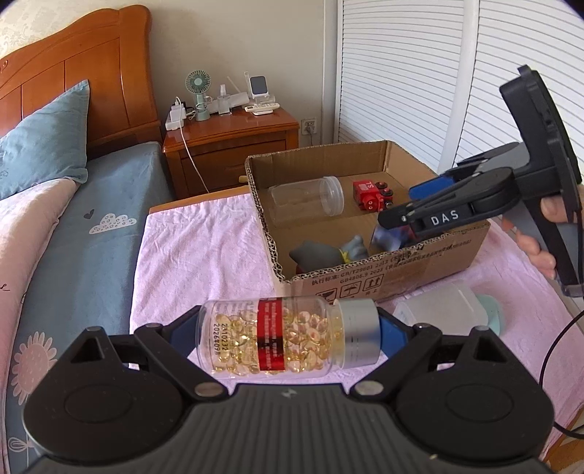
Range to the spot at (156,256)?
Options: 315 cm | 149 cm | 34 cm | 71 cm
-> 34 cm
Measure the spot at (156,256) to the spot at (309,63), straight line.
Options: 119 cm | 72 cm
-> 119 cm
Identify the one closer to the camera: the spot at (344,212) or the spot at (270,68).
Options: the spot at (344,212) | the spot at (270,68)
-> the spot at (344,212)
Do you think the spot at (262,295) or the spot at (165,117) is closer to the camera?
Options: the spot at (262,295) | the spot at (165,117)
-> the spot at (262,295)
